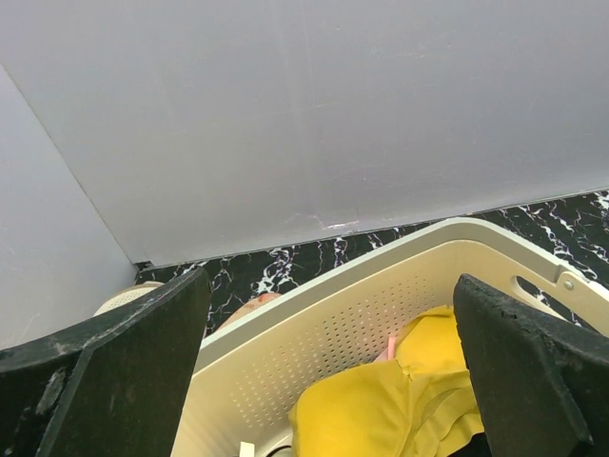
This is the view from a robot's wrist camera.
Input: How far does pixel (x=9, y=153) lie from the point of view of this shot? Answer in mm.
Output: 576 millimetres.
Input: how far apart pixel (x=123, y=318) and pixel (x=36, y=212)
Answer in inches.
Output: That's roughly 23.9 inches.
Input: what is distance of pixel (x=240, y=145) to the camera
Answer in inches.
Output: Its depth is about 26.5 inches.
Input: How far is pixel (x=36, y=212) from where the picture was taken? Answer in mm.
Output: Roughly 606 millimetres.
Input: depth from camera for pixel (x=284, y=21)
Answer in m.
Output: I'd estimate 0.565 metres.
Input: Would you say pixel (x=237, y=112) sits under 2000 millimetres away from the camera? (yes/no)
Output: yes
